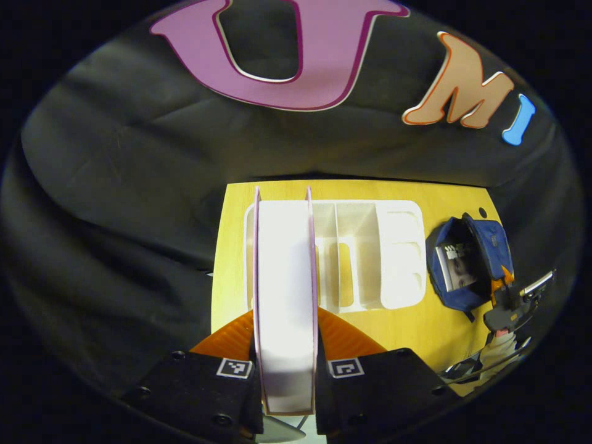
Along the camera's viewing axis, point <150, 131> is 25.2 cm out.
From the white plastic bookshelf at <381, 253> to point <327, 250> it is 18.1 cm.
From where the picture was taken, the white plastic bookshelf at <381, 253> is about 34.6 cm away.
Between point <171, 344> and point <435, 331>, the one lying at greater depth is point <171, 344>.
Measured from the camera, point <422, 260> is 33.0 cm away.
